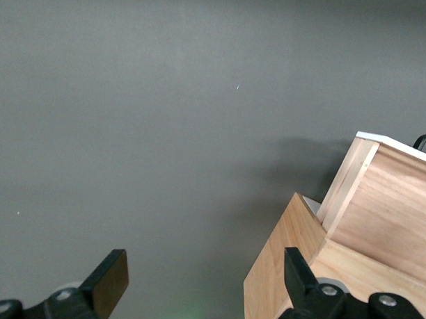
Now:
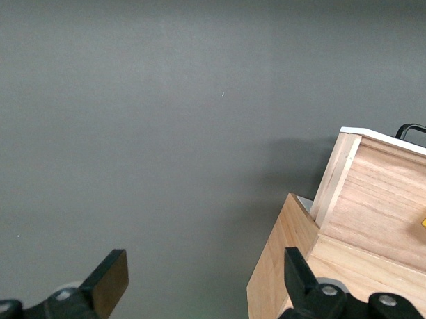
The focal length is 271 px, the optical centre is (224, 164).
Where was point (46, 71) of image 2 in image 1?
[58, 47]
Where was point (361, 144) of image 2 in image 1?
[377, 152]
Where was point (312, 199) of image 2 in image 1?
[319, 202]
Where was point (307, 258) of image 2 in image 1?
[311, 262]
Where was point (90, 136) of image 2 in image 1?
[98, 118]
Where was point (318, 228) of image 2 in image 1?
[325, 232]
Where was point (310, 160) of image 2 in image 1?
[319, 161]
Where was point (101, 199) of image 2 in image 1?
[105, 183]
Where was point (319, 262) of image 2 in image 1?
[323, 266]
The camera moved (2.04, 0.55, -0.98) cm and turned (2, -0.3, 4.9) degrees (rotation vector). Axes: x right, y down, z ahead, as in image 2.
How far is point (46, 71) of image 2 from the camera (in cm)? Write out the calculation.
Same point in image 1: (58, 47)
Lens distortion: small
Without the rotation = (58, 47) rotated by (-2, 0.3, -4.9) degrees = (53, 73)
Disparity in x = 53 − 46 = 7 px, too small to triangulate
Estimated depth ≈ 55.6 cm
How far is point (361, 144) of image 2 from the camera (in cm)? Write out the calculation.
Same point in image 1: (377, 152)
Lens distortion: small
Without the rotation = (377, 152) rotated by (-2, 0.3, -4.9) degrees = (377, 148)
Disparity in x = 377 − 361 = 16 px
Pixels from centre = 377 − 224 = 153 px
Depth = (focal length × move right − pixels from centre × move ahead) / disparity = (271 × 2.04 − 153 × (-0.98)) / 16 = (552.84 − (-149.94)) / 16 = 702.78 / 16 = 43.9 cm
